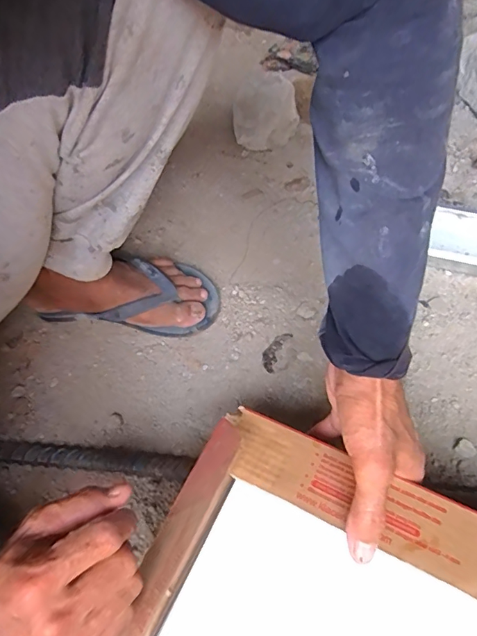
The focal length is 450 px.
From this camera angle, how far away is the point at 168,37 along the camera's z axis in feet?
0.85

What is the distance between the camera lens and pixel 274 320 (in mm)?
571

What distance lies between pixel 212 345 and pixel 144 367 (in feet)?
0.29

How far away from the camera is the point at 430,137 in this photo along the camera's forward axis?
0.26 m

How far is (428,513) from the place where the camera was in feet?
1.05

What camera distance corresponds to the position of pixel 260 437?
1.211ft

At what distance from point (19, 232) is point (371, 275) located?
0.881 ft

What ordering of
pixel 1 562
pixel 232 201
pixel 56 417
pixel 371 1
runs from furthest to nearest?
pixel 232 201
pixel 56 417
pixel 1 562
pixel 371 1

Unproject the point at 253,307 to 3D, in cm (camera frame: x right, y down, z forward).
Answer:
(1.9, -1.3, 58.5)

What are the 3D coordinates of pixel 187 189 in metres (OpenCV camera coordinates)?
(-0.080, -0.201, 0.711)

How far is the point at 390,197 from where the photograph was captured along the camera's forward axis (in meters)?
0.28

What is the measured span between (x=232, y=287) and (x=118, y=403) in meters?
0.21

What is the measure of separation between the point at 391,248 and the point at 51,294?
16.20 inches

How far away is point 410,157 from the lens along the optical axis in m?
0.27

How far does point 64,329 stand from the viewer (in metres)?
0.58

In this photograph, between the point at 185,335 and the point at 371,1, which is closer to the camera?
the point at 371,1

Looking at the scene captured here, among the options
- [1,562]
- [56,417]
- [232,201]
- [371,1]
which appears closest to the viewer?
[371,1]

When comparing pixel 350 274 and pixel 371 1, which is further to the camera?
pixel 350 274

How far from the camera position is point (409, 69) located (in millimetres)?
250

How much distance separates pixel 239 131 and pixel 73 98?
1.602 ft

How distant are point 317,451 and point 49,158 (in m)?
0.29

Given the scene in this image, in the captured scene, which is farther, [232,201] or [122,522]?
[232,201]

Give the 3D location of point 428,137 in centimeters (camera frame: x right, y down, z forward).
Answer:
(10.9, -10.3, 26.3)
